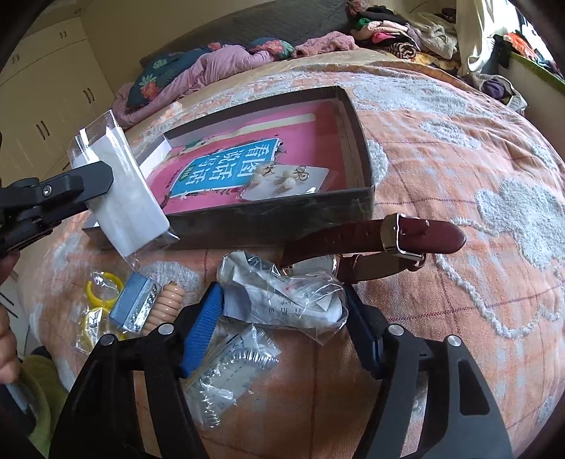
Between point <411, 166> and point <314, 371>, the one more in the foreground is point <314, 371>.
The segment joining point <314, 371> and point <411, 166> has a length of 163mm.
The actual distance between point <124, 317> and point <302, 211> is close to 129mm.
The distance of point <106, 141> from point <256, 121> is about 235mm.
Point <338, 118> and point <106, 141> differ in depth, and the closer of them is point <106, 141>.
